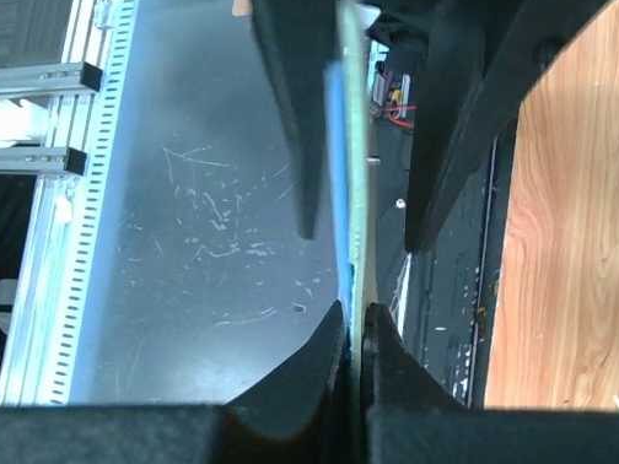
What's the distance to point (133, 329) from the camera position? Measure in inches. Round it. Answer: 24in from the camera.
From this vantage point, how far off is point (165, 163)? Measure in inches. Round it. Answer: It's about 25in away.
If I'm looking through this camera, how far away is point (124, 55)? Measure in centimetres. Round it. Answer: Looks like 71cm.
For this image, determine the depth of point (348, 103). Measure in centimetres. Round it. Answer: Somewhere near 12cm.
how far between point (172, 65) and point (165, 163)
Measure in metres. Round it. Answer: 0.12m
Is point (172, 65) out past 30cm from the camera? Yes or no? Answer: Yes.
